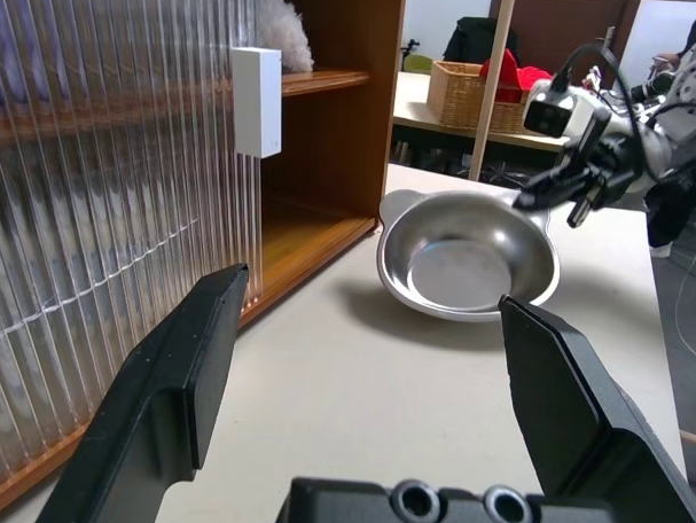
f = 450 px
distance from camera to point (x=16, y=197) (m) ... 0.175
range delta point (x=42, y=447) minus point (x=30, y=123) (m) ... 0.044
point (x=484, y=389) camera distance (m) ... 0.301
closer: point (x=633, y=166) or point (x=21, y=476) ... point (x=21, y=476)
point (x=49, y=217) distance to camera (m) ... 0.189
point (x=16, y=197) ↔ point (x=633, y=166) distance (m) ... 0.430
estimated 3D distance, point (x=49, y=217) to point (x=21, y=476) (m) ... 0.123
